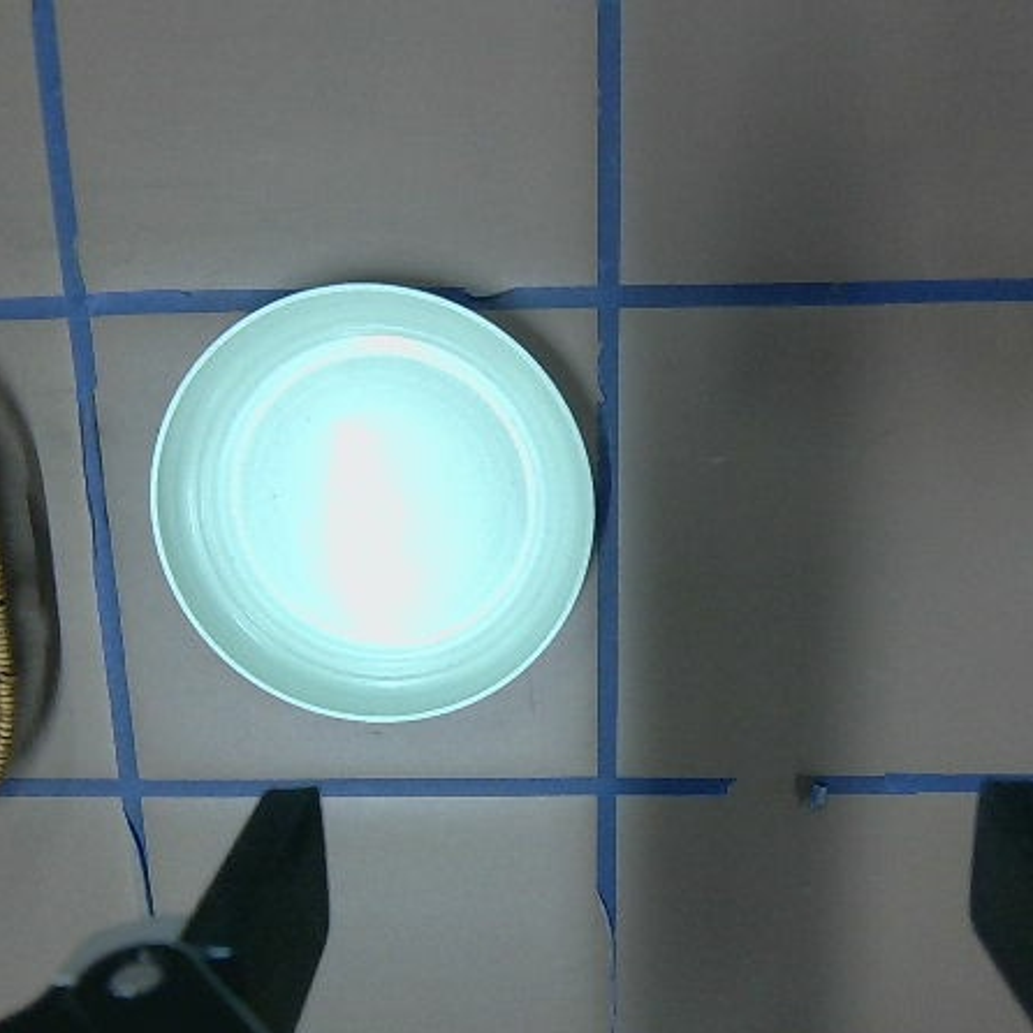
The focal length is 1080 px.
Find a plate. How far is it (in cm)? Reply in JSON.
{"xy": [374, 480], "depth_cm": 49.1}
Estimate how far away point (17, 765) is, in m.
0.53
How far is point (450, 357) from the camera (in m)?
0.47
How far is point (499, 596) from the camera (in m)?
0.50
